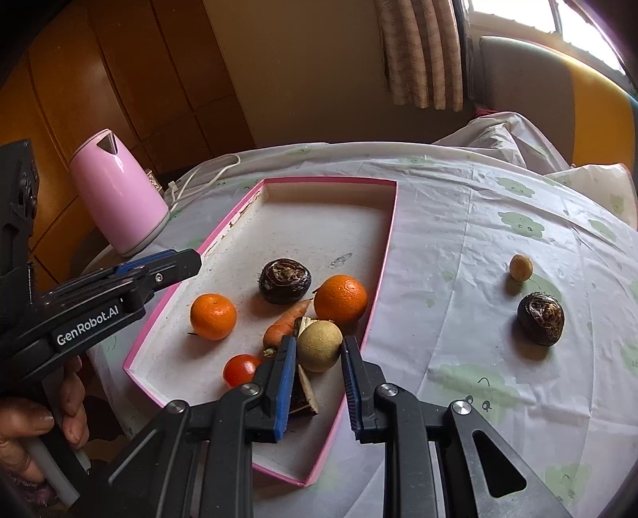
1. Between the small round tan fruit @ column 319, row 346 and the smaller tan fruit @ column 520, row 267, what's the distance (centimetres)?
About 19.0 centimetres.
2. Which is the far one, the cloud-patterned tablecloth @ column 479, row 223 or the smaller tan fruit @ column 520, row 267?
Farther: the cloud-patterned tablecloth
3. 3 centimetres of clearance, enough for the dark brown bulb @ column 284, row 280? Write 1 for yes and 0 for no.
0
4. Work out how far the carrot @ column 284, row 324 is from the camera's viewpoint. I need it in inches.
Depth: 7.1 inches.
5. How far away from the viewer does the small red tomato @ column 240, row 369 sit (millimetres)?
It's roughly 151 millimetres from the lens.
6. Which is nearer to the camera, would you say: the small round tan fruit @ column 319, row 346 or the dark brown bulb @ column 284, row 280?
It looks like the small round tan fruit is nearer.
